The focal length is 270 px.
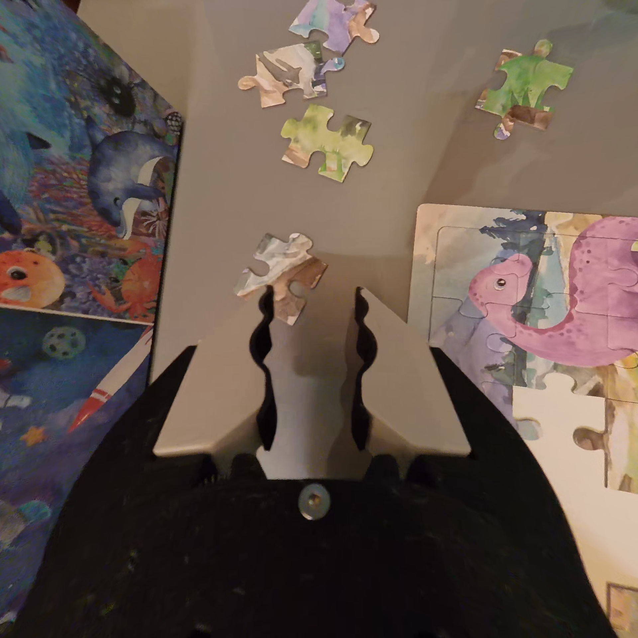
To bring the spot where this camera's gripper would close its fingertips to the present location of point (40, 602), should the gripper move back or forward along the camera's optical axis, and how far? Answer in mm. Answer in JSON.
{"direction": "back", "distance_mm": 111}

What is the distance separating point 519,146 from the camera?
0.169 meters

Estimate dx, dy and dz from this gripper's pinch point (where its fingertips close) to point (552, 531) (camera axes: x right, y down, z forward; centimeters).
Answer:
(4.3, 5.4, -10.3)

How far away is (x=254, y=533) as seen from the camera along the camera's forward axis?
46mm

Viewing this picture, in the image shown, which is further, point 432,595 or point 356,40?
point 356,40

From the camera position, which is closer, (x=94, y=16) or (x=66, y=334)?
(x=66, y=334)

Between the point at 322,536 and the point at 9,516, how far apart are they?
15.6 centimetres

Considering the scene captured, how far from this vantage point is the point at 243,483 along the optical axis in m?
0.053

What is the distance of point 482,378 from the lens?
0.500ft

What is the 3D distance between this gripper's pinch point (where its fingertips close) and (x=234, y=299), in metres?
0.059

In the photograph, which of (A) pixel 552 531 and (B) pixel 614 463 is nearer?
(A) pixel 552 531

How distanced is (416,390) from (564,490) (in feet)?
0.451

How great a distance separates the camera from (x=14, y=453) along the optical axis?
0.379 feet

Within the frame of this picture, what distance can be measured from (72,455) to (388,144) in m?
0.254

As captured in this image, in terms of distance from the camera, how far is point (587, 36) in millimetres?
174

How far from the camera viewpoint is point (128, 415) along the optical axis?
0.071 m

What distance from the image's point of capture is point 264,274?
6.83 inches

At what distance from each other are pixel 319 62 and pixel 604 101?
18.5 centimetres

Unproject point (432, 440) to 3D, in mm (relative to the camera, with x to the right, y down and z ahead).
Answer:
(27, 29, 65)

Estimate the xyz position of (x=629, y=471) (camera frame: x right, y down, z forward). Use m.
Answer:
(0.161, 0.079, 0.139)

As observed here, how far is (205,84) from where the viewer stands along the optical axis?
19.7cm

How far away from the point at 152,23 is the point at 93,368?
265 millimetres

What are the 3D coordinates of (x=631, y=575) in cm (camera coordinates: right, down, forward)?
(15.5, 12.7, 13.3)

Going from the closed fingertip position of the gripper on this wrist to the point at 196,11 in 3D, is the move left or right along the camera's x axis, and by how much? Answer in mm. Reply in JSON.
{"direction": "left", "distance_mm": 94}

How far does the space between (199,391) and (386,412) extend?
0.053 meters

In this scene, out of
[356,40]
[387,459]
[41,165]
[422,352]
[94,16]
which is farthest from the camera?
[94,16]

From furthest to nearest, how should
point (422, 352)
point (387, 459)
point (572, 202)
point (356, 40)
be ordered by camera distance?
point (356, 40) > point (572, 202) > point (422, 352) > point (387, 459)
